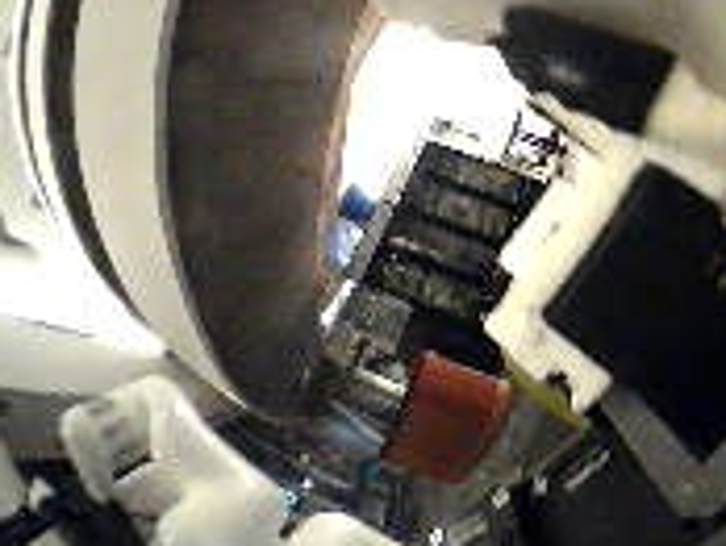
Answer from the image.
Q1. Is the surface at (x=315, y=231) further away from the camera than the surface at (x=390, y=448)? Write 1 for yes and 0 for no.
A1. 1

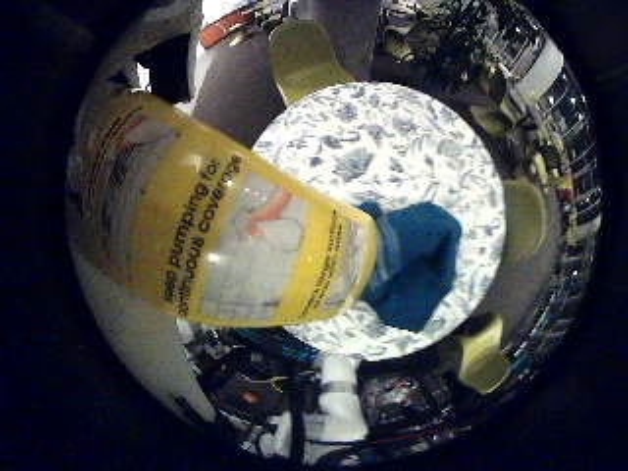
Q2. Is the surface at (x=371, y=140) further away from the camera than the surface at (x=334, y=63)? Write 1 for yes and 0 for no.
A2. 0

